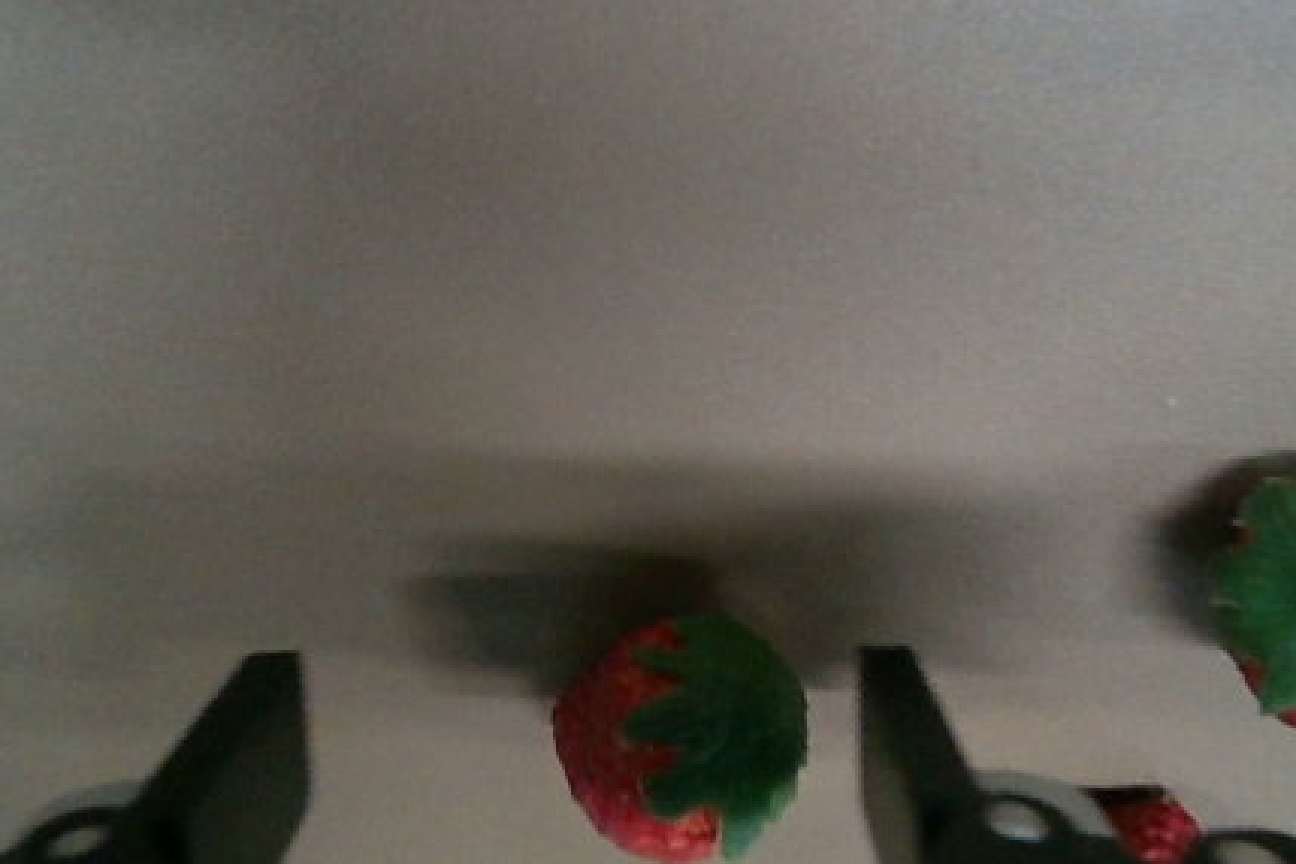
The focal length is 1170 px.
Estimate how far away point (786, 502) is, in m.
0.158
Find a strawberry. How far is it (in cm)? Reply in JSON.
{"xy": [684, 732], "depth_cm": 14.6}
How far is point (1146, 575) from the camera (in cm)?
16.0
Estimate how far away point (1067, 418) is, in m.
0.152
